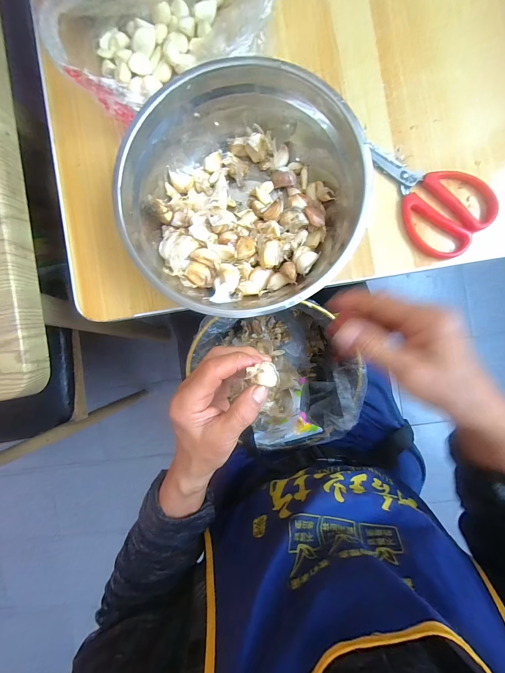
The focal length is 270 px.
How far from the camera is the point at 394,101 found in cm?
33.0

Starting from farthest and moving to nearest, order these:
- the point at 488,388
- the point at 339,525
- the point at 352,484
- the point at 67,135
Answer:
1. the point at 67,135
2. the point at 352,484
3. the point at 339,525
4. the point at 488,388

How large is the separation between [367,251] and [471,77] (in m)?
0.23

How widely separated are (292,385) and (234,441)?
16.5 centimetres

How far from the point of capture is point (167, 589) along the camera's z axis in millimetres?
294

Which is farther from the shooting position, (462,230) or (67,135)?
(67,135)

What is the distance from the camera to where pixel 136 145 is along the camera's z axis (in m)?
0.28

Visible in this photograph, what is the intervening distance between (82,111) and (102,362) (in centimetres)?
68.3

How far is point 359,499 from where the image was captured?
0.938ft

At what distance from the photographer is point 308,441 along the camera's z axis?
0.40 meters

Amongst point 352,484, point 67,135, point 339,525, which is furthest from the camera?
point 67,135

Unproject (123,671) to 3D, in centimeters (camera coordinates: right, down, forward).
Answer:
(-10.8, 28.0, 22.5)

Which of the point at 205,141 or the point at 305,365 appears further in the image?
the point at 305,365

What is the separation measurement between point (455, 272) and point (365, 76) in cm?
89.1

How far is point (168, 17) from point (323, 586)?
62.1 centimetres

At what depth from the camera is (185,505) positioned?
285mm

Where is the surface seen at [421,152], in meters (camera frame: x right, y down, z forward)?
(0.204, -0.222, 0.326)

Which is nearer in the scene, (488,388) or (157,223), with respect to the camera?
(488,388)

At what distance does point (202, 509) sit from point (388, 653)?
0.20 metres

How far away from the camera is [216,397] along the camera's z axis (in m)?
0.28

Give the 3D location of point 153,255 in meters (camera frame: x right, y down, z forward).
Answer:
(-0.110, -0.090, 0.300)

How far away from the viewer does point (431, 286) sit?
3.316 feet

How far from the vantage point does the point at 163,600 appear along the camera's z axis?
0.29 metres
